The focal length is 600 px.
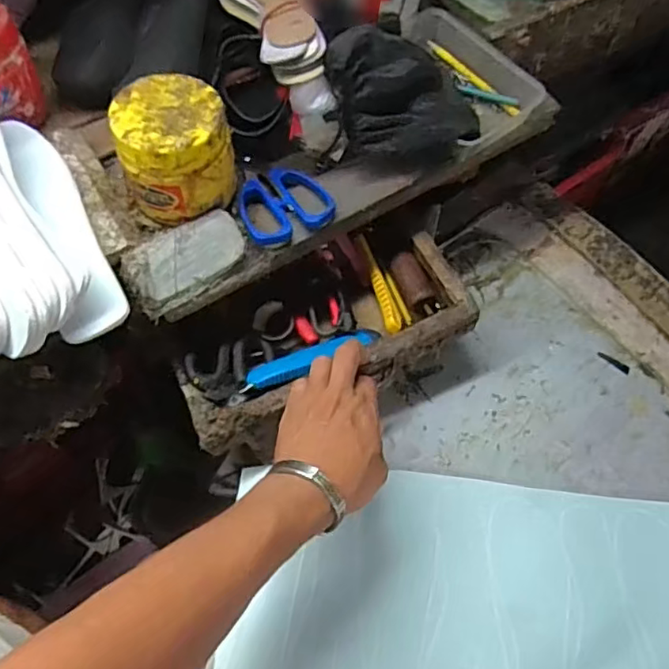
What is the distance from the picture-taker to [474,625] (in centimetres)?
53.7

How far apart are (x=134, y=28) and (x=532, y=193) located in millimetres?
507

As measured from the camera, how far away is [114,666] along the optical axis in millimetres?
297

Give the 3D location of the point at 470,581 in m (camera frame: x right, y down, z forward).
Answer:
(0.126, 0.228, 0.556)

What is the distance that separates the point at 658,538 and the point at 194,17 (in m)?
0.679

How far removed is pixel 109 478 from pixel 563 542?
70.9cm

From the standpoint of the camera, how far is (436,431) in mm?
629

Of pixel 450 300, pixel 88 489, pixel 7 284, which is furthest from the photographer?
pixel 88 489

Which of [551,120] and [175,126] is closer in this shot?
[175,126]

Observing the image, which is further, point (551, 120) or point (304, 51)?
point (551, 120)

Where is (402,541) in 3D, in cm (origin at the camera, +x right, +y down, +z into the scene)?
(6.3, 19.1, 55.8)

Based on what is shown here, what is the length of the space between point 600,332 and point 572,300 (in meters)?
0.049

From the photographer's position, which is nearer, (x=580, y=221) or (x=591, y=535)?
(x=591, y=535)

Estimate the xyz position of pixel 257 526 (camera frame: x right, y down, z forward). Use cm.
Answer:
(-5.0, 12.5, 39.5)

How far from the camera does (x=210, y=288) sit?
533 mm

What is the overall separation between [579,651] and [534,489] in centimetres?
14.2

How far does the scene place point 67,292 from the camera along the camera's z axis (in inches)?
17.78

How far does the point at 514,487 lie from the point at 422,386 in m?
0.138

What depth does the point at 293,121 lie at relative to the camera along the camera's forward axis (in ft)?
1.833

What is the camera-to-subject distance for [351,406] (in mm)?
495

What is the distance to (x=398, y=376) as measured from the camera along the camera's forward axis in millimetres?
653

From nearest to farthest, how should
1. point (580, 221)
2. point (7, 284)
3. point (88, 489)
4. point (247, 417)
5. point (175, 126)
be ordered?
point (7, 284), point (175, 126), point (247, 417), point (580, 221), point (88, 489)

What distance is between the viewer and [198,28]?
0.596 meters
